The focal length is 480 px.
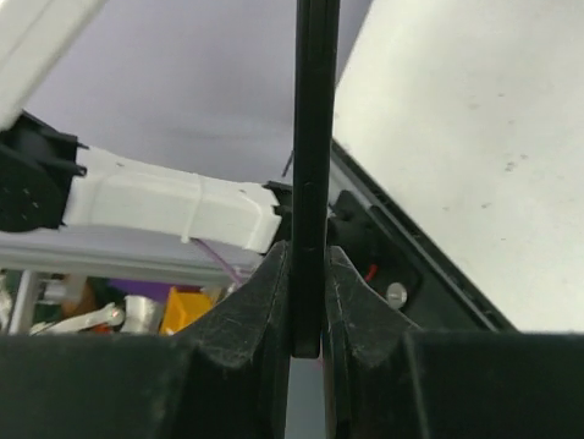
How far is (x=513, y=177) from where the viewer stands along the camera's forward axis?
41.7cm

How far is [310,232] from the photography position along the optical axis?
4.41 inches

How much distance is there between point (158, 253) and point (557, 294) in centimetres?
63.7

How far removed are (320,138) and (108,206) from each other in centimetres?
36.3

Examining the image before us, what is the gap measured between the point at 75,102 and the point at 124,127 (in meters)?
0.07

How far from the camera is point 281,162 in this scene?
2.724 feet

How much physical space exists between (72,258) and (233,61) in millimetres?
393

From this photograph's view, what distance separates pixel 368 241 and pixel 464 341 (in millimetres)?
537

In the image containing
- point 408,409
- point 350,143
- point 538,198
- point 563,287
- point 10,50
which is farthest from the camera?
point 350,143

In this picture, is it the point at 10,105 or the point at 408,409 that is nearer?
the point at 408,409

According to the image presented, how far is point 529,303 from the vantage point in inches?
15.22

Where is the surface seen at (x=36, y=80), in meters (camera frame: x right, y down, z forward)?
(-0.187, -0.102, 0.354)

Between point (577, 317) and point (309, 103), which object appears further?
point (577, 317)

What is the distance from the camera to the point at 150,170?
45.3 cm

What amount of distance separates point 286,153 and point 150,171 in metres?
0.40

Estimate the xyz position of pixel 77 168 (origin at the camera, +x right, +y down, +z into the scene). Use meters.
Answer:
(-0.176, -0.042, 0.401)

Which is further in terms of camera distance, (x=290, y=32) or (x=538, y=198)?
(x=290, y=32)

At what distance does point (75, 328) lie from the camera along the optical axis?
143.9cm

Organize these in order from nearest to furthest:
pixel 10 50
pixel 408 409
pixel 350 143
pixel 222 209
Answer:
pixel 408 409 < pixel 10 50 < pixel 222 209 < pixel 350 143

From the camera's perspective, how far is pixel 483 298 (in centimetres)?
43.5

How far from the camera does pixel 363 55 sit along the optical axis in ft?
2.22

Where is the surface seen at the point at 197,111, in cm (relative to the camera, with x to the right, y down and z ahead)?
(-14.4, -16.5, 73.5)

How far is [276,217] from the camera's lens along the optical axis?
0.49 metres
